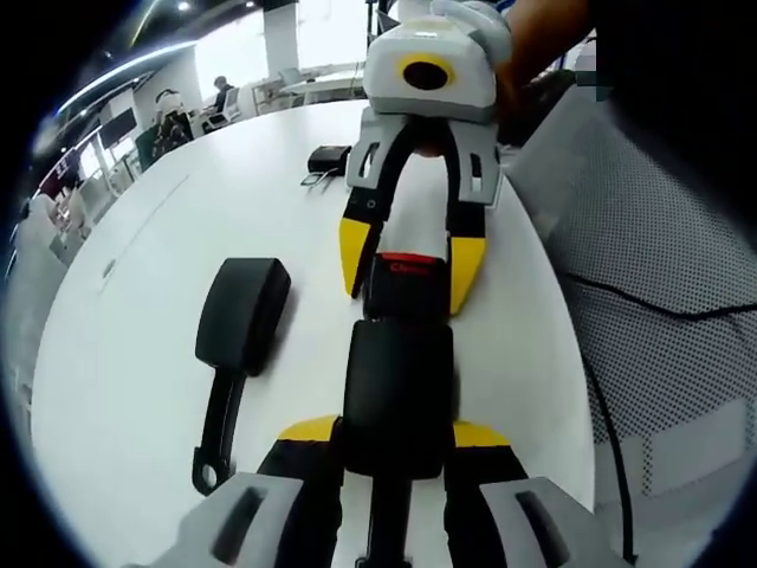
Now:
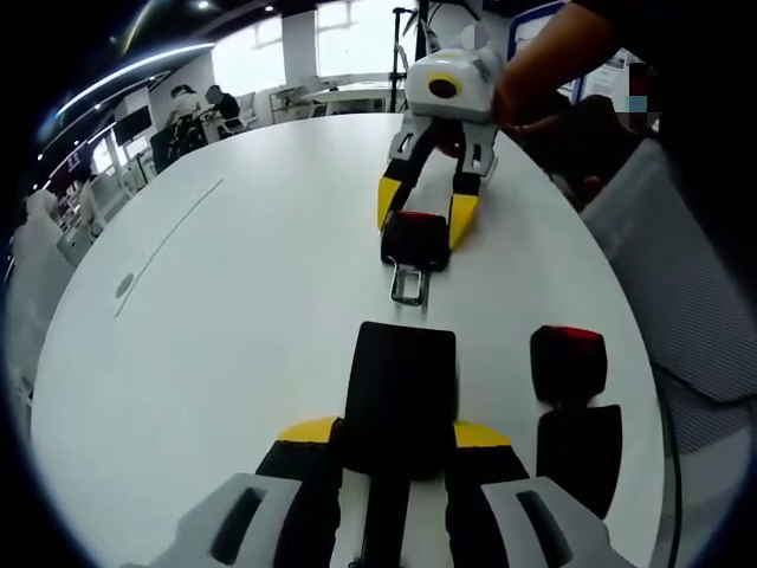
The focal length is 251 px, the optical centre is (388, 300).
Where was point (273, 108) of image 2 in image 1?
[257, 101]
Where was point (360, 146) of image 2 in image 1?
[303, 129]
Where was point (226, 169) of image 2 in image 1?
[194, 161]
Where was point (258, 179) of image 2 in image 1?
[215, 165]
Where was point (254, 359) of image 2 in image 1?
[180, 286]
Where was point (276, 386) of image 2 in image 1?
[188, 302]
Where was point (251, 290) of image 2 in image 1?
[189, 243]
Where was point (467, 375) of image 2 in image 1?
[319, 286]
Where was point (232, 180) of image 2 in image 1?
[196, 169]
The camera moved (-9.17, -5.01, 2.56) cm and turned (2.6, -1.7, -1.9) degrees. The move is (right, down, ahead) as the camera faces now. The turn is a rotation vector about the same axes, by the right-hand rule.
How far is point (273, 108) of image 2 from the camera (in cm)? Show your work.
Match in image 1: (257, 101)
Lens distortion: too large to triangulate
Depth ≈ 298.1 cm
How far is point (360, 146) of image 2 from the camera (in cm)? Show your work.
Match in image 1: (303, 129)
Lens distortion: too large to triangulate
Depth ≈ 37.1 cm
